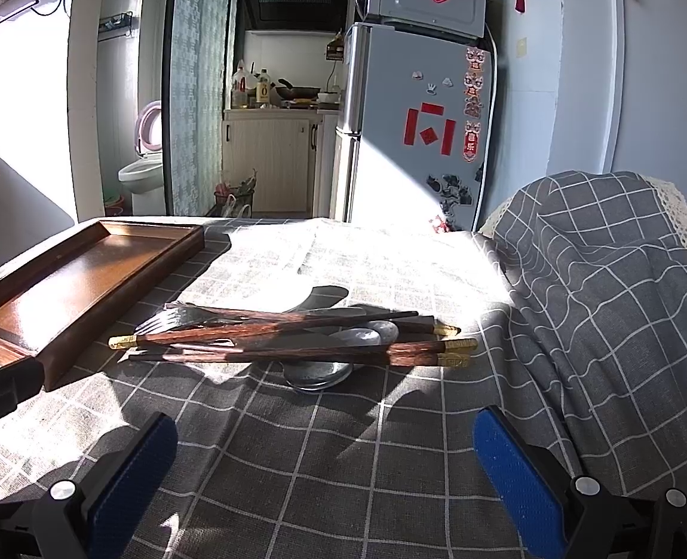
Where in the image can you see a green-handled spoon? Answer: Not found
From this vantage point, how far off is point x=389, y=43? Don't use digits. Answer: Eighty centimetres
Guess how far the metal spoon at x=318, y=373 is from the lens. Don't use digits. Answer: Twenty-four centimetres
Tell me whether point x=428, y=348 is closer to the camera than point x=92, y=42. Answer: Yes
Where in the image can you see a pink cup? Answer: No pink cup in view
